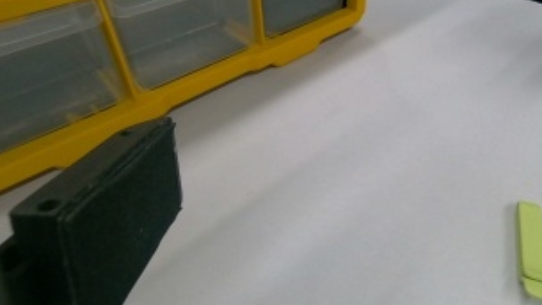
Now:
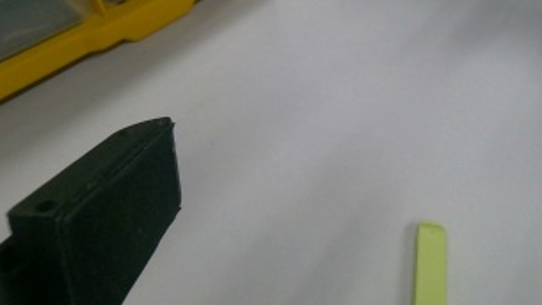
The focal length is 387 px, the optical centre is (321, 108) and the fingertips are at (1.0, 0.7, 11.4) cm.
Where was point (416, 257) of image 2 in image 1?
[517, 225]
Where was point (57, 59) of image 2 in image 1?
[228, 73]
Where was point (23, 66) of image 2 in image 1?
[208, 76]
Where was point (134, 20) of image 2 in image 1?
[281, 50]
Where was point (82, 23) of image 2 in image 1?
[247, 50]
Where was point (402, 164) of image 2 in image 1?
[497, 163]
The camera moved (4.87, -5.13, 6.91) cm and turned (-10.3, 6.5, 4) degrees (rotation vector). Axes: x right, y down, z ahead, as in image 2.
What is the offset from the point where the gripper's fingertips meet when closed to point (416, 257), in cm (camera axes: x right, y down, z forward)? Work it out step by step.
Same point in image 1: (517, 225)
Lens distortion: small
Corrected for the turn = (517, 225) rotated by (10.3, -6.5, -4) degrees = (464, 137)
Parallax in y = 137 - 257 = -120 px
Pixels from centre = 137 - 108 = 29 px
Depth = (focal length · move down - pixels from centre · move ahead) / parallax = (387 · (-5.13) - 29 · 6.91) / (-120) = (-1985.31 - 200.39) / (-120) = -2185.7 / (-120) = 18.2 cm
Right of the camera = (x - centre x) · depth / focal length = (416 - 321) · 18.2 / 387 = 4.5 cm
Down from the camera = (y - centre y) · depth / focal length = (257 - 108) · 18.2 / 387 = 7.0 cm
From the fingertips = (right, down, depth) - fingertips = (4.5, 7.0, 18.2) - (1.0, 0.7, 11.4) = (3.5, 6.3, 6.8) cm
If I closed now, would that point be between the fingertips? no
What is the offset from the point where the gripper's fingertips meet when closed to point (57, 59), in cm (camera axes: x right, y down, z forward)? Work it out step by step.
Same point in image 1: (228, 73)
Lens distortion: small
Corrected for the turn = (228, 73) rotated by (10.3, -6.5, -4) degrees = (171, 7)
Parallax in x = 171 - 57 = 114 px
Pixels from centre = 171 - 321 = -150 px
Depth = (focal length · move right - pixels from centre · move ahead) / parallax = (387 · 4.87 - (-150) · 6.91) / 114 = (1884.69 - (-1036.5)) / 114 = 2921.19 / 114 = 25.6 cm
Right of the camera ≈ -17.7 cm
Down from the camera ≈ -3.3 cm
From the fingertips = (right, down, depth) - fingertips = (-17.7, -3.3, 25.6) - (1.0, 0.7, 11.4) = (-18.7, -4.0, 14.2) cm
If I closed now, would that point be between the fingertips? no
